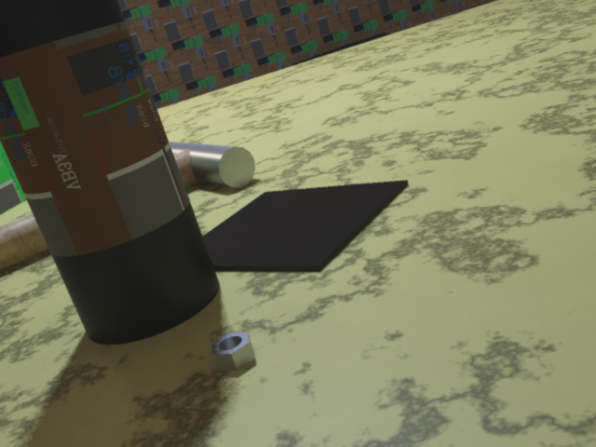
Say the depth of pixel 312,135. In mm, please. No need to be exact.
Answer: 516
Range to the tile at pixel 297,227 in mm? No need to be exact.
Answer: 322
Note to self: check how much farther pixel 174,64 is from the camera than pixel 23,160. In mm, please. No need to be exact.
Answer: 2475
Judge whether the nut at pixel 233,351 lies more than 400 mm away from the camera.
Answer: No
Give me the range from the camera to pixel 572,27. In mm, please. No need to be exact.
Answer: 631
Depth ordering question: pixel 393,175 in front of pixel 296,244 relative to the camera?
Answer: No
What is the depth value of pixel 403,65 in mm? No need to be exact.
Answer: 705
